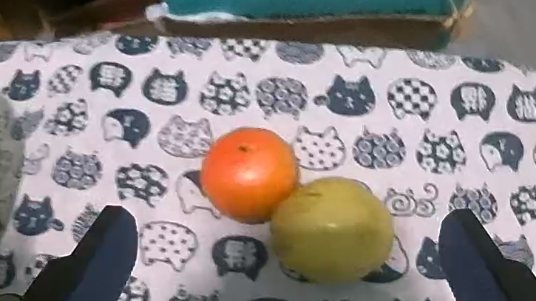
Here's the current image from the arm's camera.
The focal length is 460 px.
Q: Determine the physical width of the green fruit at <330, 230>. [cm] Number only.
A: 8
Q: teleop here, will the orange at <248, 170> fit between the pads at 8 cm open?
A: yes
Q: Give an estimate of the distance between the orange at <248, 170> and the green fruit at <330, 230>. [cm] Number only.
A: 7
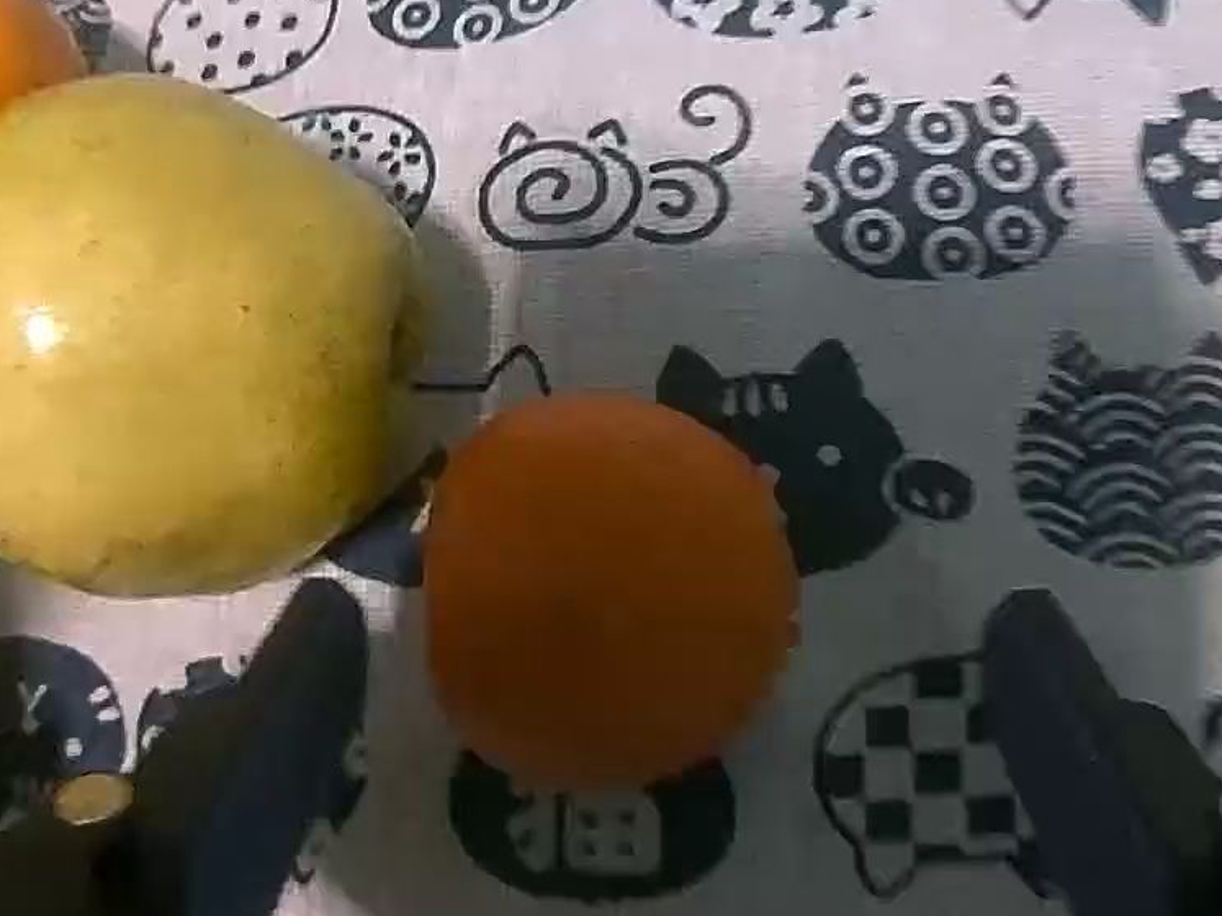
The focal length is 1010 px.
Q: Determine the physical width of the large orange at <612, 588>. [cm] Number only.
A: 4
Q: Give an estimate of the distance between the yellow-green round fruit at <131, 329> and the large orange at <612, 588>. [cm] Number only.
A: 6
